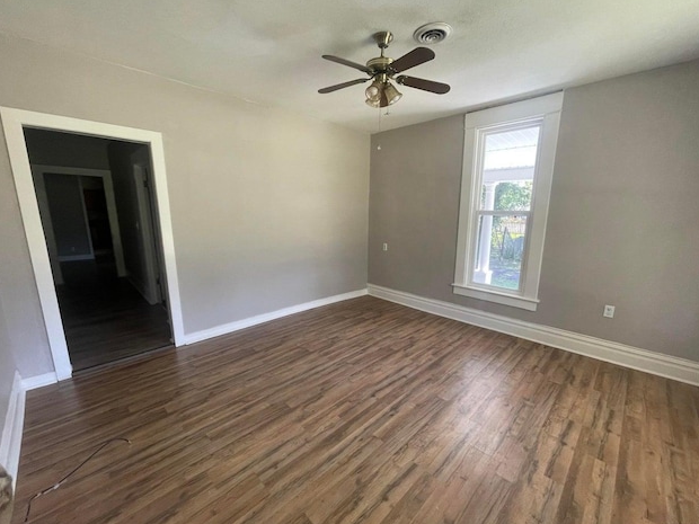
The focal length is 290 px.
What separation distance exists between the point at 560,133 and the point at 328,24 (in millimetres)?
2460

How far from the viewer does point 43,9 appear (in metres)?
1.78

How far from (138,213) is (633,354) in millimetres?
6147

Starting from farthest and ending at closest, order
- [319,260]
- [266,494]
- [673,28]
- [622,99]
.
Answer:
[319,260] → [622,99] → [673,28] → [266,494]

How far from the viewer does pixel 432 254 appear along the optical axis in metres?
4.07

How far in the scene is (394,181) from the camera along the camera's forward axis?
4377 millimetres

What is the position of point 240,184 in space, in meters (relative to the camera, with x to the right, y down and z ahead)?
(-1.23, -0.88, 3.30)

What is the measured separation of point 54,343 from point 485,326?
14.1 ft

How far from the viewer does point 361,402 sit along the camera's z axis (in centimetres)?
218

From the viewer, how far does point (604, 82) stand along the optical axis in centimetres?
260

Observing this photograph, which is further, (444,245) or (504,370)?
(444,245)

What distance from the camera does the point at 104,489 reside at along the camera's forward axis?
59.2 inches

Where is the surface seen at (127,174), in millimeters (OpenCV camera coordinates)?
(-3420, -1357, 4542)

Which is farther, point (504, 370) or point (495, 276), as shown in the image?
point (495, 276)

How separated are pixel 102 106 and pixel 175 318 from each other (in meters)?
1.98

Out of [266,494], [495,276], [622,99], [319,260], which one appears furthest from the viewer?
[319,260]

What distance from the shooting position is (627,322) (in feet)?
8.69

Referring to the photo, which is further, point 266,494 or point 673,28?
point 673,28

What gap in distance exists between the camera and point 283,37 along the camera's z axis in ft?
6.65

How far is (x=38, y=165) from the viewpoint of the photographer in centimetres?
532

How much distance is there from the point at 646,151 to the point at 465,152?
162 centimetres

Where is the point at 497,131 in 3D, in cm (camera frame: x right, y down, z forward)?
(173, -152, 335)

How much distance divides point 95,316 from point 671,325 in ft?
20.3
